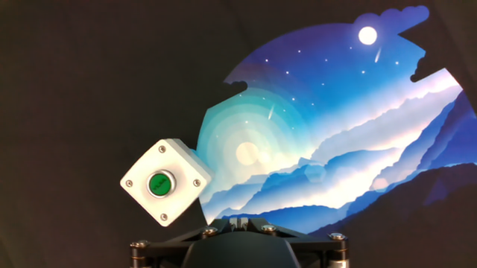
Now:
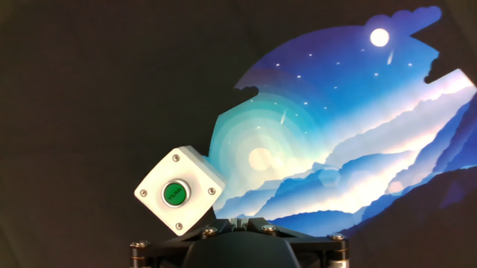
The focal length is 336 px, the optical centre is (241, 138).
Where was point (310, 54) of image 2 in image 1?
[299, 51]
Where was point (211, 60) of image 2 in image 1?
[201, 54]
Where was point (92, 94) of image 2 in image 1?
[82, 86]
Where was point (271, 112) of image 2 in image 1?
[259, 107]
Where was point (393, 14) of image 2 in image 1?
[381, 13]
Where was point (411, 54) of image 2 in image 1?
[398, 53]
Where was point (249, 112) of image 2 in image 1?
[237, 106]
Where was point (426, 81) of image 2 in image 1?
[413, 80]
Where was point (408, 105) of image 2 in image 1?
[394, 103]
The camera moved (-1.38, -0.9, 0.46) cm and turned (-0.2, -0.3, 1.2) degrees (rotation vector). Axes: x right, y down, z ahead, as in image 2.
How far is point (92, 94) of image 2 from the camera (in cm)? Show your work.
Same point in image 1: (82, 86)
Lens distortion: small
Corrected for the turn = (82, 86) rotated by (0.2, 0.3, -1.2) degrees = (83, 88)
Disparity in x = 83 − 92 = -9 px, too small to triangulate
Depth ≈ 43.8 cm
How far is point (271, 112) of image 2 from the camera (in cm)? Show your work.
Same point in image 1: (259, 107)
Lens distortion: small
Corrected for the turn = (259, 107) rotated by (0.2, 0.3, -1.2) degrees = (260, 105)
Disparity in x = 260 − 271 = -11 px
Pixels from centre = 260 − 241 = 19 px
Depth = (focal length × move right − pixels from centre × move ahead) ÷ disparity = (336 × (-1.38) − 19 × 0.46) ÷ (-11) = (-463.68 − 8.74) ÷ (-11) = -472.42 ÷ (-11) = 42.9 cm
